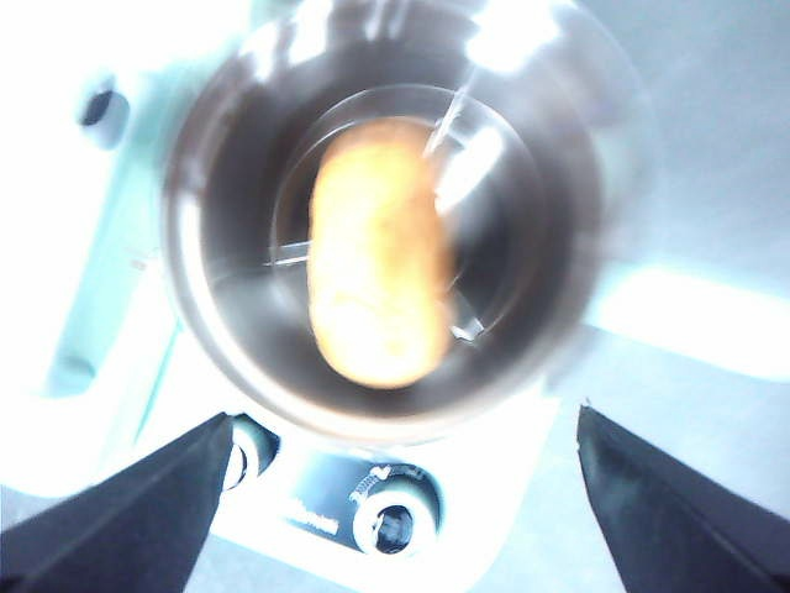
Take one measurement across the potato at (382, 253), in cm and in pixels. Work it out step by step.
Physical size ≈ 5.1 cm
Endpoints: (307, 255), (448, 252)
Apparent size = √((448 − 307)² + (255 − 252)²) = 141 px
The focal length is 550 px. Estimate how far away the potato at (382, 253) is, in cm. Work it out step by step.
Depth = focal length × physical size / apparent size = 550 × 5.1 / 141 = 19.9 cm
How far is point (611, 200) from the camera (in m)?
0.182
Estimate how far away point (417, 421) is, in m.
0.190
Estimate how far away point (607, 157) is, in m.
0.182
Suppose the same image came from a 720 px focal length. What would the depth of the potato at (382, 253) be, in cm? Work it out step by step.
Depth = focal length × physical size / apparent size = 720 × 5.1 / 141 = 26.0 cm
